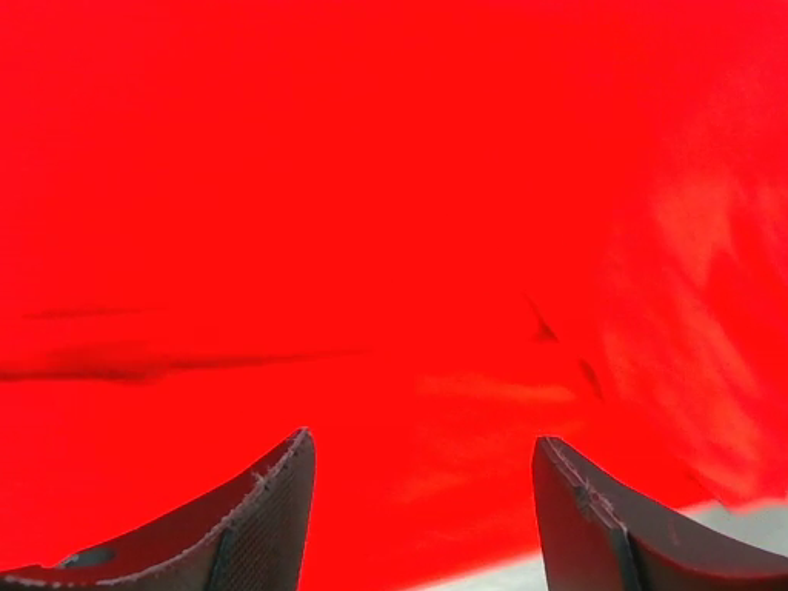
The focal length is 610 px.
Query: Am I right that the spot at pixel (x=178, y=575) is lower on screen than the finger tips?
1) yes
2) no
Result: 1)
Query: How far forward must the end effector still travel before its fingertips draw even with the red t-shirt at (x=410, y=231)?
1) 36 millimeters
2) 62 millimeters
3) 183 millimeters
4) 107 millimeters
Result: 4)
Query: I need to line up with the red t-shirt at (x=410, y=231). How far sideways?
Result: Left: 8 millimeters
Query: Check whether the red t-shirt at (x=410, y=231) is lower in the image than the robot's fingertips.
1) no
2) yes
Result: 1)
